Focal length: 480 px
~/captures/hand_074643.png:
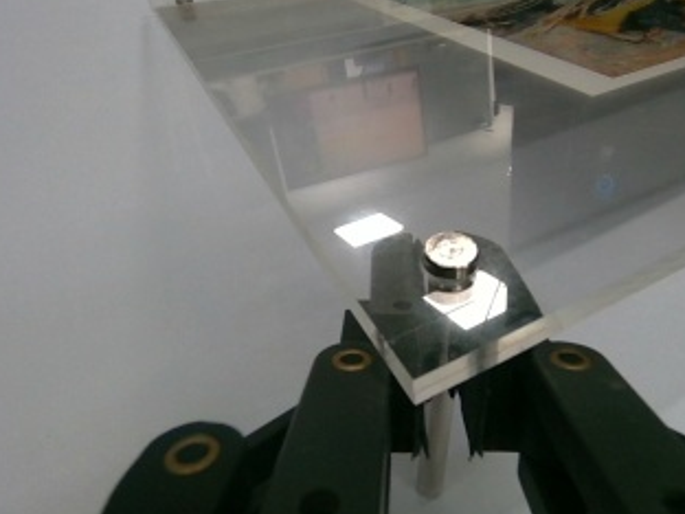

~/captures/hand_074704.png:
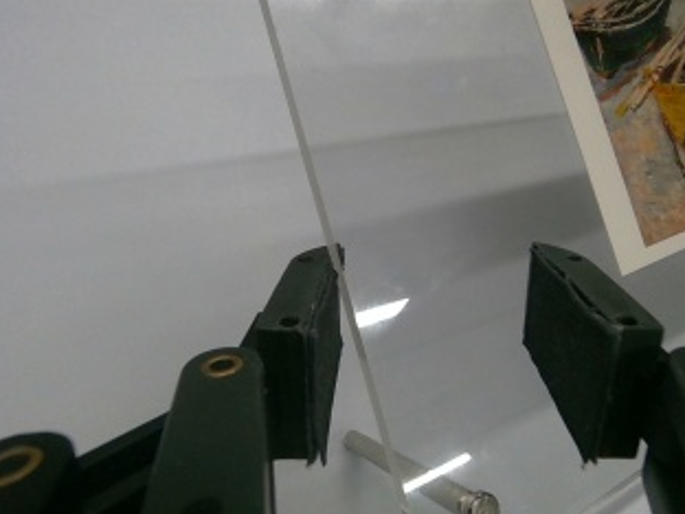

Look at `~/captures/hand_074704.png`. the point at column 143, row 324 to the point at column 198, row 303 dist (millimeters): 19
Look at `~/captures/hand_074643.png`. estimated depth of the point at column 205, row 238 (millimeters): 152
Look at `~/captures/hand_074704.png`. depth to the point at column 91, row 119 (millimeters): 236
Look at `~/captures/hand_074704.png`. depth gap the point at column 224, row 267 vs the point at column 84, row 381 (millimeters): 36
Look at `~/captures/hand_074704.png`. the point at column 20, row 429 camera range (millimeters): 147
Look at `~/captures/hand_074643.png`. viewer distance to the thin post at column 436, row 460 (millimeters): 85
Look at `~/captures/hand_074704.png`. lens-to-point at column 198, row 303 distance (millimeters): 181
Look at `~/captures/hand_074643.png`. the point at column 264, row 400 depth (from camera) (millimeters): 121
